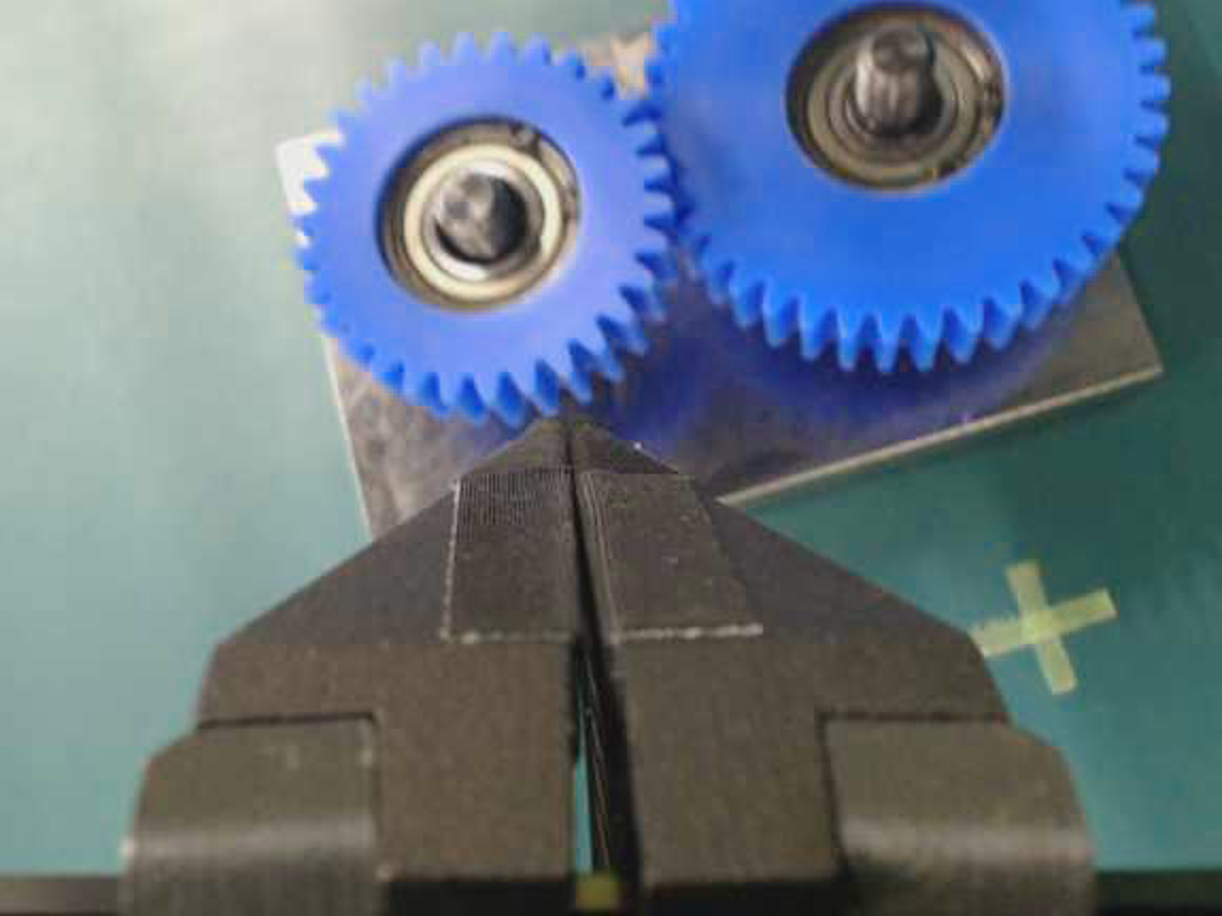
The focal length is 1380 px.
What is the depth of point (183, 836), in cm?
7.8
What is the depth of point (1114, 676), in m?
0.25
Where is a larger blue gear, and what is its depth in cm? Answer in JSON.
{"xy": [959, 262], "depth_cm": 21.0}
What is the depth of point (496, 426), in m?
0.26
